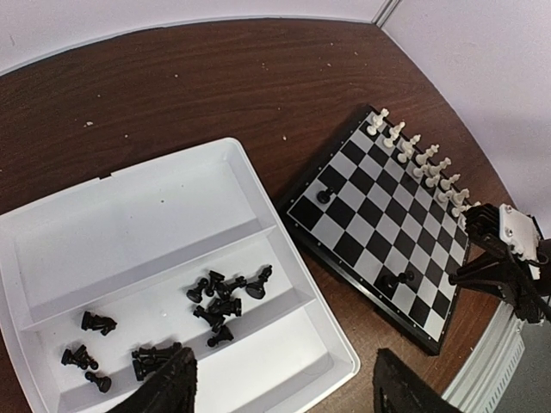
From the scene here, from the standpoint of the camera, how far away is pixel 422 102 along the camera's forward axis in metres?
0.55

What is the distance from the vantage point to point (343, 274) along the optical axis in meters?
0.31

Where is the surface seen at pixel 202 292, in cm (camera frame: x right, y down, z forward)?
(-7.6, 7.1, 26.1)

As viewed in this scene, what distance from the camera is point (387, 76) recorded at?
0.54 meters

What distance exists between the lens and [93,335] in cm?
20.9

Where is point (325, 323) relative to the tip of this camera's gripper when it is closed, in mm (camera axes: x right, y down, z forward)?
(39, 49, 172)

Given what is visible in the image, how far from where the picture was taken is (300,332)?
0.913 feet

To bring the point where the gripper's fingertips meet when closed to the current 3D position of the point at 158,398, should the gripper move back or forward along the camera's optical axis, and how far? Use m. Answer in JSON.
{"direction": "back", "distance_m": 0.031}

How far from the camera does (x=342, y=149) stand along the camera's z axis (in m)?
0.38

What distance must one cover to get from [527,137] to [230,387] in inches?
30.75

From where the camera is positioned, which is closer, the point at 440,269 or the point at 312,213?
the point at 312,213

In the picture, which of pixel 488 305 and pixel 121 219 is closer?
pixel 121 219

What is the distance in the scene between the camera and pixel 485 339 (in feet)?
1.21

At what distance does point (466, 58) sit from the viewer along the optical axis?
559 millimetres

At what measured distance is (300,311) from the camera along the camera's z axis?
28.7cm

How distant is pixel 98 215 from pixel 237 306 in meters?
0.17

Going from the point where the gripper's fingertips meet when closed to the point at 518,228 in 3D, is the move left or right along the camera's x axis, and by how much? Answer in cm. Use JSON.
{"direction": "right", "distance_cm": 20.6}

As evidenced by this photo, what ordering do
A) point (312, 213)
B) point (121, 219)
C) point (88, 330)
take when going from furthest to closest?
point (312, 213), point (121, 219), point (88, 330)

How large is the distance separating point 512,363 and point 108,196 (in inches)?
26.48

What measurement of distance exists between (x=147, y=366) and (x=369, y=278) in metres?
0.25

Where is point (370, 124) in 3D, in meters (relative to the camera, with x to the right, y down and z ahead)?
(0.136, -0.145, 0.421)

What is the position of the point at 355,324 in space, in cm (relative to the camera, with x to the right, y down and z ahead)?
(8.1, 12.1, 30.6)

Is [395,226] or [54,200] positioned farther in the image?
[395,226]

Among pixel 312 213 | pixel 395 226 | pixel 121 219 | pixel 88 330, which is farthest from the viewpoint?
pixel 395 226

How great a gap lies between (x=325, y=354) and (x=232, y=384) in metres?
0.10

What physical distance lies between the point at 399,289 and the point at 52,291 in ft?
1.24

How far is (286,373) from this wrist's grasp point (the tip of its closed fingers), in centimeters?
19.2
